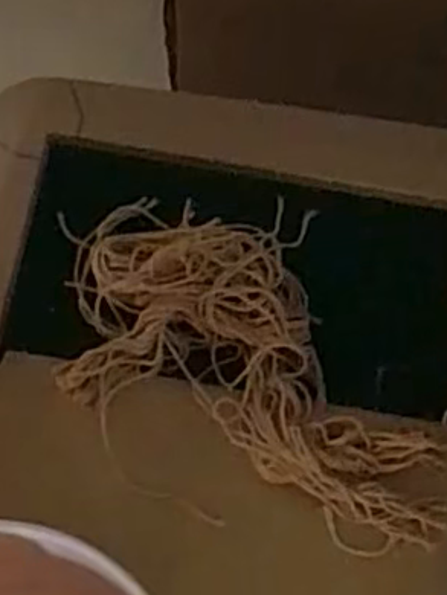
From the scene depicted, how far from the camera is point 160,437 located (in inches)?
20.29

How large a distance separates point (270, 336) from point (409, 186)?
136 millimetres

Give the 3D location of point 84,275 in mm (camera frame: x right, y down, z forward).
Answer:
(-81, -12, 559)

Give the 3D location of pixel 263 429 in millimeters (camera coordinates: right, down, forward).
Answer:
(22, 72, 507)

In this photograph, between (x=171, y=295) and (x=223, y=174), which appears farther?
(x=223, y=174)

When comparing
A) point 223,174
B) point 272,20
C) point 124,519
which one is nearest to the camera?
point 124,519

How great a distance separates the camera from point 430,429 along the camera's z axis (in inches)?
20.58

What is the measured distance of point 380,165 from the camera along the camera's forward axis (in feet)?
1.917

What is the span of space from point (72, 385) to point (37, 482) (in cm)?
5.8

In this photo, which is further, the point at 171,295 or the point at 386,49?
the point at 386,49

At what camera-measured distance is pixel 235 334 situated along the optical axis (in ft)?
1.735

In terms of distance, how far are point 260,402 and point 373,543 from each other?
9.9 centimetres

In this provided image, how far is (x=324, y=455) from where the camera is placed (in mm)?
498

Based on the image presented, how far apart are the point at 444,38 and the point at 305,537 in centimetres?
42.5

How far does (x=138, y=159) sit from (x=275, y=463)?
8.17 inches

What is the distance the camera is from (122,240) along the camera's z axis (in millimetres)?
551

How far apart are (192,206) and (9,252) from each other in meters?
0.112

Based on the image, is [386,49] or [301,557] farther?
[386,49]

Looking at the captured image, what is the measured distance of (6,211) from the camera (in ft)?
1.871

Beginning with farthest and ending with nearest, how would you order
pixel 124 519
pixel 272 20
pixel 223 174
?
pixel 272 20, pixel 223 174, pixel 124 519

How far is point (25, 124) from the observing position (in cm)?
59.1

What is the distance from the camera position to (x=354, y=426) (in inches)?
19.84

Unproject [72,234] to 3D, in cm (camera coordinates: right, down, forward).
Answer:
(-9.0, -3.7, 57.0)
